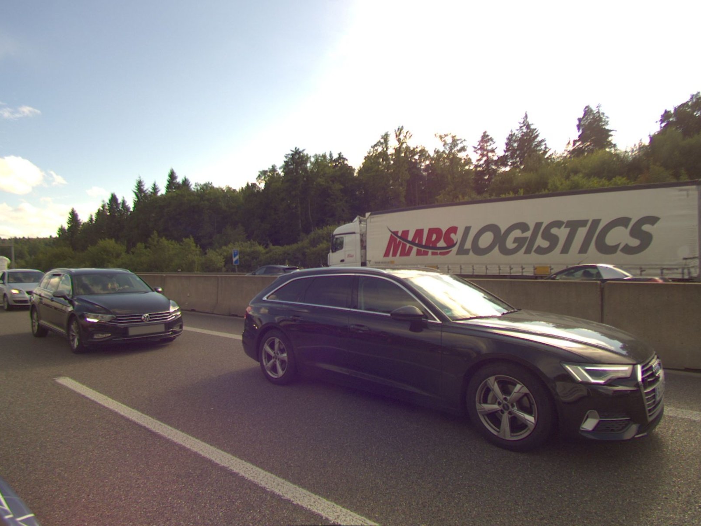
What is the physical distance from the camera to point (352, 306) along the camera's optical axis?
15.9 ft

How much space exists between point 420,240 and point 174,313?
14.4 metres

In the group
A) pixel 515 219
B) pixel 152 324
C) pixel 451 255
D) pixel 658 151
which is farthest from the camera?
pixel 658 151

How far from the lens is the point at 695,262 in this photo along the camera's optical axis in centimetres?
1447

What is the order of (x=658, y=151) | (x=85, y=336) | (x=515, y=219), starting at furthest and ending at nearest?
(x=658, y=151) → (x=515, y=219) → (x=85, y=336)

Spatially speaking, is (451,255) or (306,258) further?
(306,258)

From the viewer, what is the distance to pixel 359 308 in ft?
15.3

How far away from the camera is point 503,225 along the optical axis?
18.4 metres

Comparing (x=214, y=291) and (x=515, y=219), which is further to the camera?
(x=515, y=219)

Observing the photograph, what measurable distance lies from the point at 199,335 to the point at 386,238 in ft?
45.4

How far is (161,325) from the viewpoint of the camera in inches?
304

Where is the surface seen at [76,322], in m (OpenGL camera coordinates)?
(-4.82, -1.02, -7.54)

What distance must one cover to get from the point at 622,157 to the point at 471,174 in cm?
2166

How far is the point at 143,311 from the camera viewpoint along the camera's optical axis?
7.55 meters

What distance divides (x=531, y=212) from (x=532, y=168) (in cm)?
5184

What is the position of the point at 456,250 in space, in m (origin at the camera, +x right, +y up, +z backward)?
(4.73, 0.52, -19.68)

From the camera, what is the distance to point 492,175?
63403mm

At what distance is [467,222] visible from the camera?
761 inches

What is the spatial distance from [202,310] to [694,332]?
12136 millimetres

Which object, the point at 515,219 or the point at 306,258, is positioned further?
the point at 306,258

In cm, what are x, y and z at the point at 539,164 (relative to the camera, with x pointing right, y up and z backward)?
(2714, 1378, -6380)

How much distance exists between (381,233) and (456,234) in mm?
4095

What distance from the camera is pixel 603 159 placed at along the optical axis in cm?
4970
